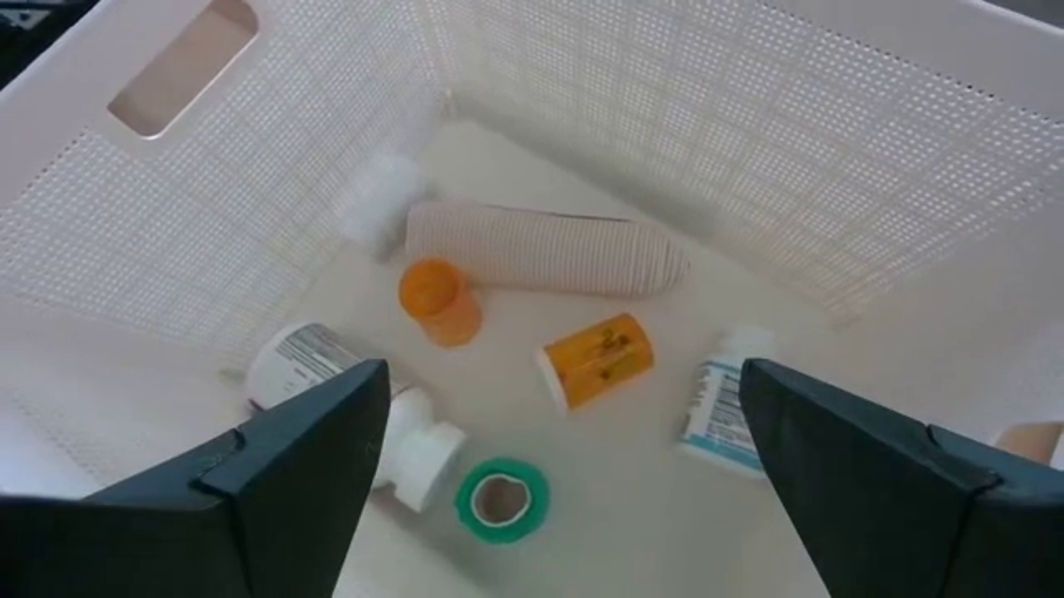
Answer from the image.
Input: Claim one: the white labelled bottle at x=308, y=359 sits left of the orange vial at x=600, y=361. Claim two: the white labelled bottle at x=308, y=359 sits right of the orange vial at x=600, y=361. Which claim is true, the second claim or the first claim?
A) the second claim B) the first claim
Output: B)
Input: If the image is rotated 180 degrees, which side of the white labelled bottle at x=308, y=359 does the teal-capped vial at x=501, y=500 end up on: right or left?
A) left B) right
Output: A)
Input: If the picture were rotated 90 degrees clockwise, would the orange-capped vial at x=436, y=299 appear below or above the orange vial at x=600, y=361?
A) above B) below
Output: A)
